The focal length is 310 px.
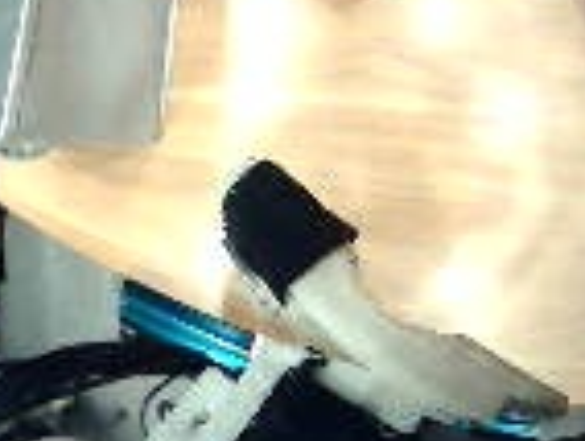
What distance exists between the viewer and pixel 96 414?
171.8 centimetres

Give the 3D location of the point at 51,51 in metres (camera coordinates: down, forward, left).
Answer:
(-0.111, 0.146, 0.158)

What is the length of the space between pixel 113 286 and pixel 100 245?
1.308 m

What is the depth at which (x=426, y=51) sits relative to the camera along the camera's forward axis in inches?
8.12

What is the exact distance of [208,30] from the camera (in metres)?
0.250

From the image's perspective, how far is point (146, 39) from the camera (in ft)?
0.741

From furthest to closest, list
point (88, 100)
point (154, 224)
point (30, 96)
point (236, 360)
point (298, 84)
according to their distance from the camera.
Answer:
point (236, 360) → point (154, 224) → point (298, 84) → point (88, 100) → point (30, 96)

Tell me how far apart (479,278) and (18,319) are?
118.51 inches

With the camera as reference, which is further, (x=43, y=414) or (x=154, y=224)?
(x=43, y=414)

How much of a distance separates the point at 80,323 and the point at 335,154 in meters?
1.987

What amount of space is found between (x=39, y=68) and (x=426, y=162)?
0.919 feet

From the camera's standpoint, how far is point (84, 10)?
0.518 feet

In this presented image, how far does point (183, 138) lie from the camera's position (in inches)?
10.99

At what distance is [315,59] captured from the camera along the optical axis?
0.231m

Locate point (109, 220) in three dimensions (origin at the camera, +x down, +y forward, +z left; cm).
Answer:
(0.7, 33.2, 21.6)

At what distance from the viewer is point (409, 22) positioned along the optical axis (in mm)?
204

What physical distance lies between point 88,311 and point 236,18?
185.0cm

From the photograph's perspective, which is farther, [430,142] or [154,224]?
[154,224]

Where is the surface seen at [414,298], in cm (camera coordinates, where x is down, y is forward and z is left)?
(6.2, 24.5, -9.5)

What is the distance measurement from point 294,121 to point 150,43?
0.153 meters

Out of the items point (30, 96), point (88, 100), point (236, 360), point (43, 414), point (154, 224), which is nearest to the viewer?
point (30, 96)

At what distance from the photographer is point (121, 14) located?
192 millimetres

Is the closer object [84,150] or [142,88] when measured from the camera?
[142,88]
